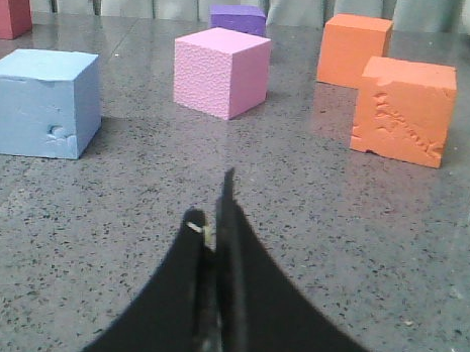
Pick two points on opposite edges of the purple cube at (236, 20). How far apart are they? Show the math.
Physical span ≈ 5.9 cm
Edges: (210, 20), (265, 20)
Apparent span = 265 - 210 = 55 px
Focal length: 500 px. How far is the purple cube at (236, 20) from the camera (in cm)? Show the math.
Distance = focal length · physical span / apparent span = 500 · 5.9 / 55 = 53.6 cm
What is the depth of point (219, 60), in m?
0.41
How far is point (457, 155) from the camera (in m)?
0.38
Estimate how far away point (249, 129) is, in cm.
40.4
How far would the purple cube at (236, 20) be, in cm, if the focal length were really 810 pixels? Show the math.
Distance = focal length · physical span / apparent span = 810 · 5.9 / 55 = 86.9 cm
